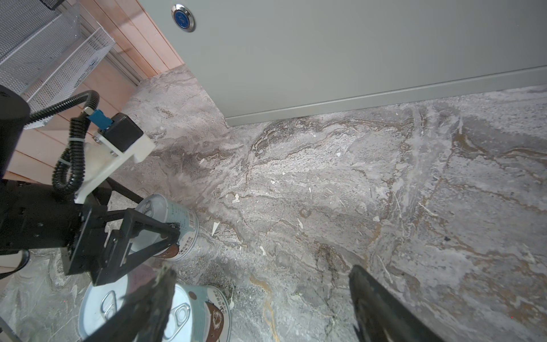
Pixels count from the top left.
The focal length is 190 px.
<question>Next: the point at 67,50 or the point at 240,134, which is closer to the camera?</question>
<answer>the point at 240,134</answer>
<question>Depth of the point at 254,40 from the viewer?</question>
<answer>approximately 0.223 meters</answer>
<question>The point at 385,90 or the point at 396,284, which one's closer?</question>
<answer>the point at 396,284</answer>
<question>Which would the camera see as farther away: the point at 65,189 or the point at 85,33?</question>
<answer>the point at 85,33</answer>
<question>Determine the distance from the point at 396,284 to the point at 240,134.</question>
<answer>approximately 0.285 meters</answer>
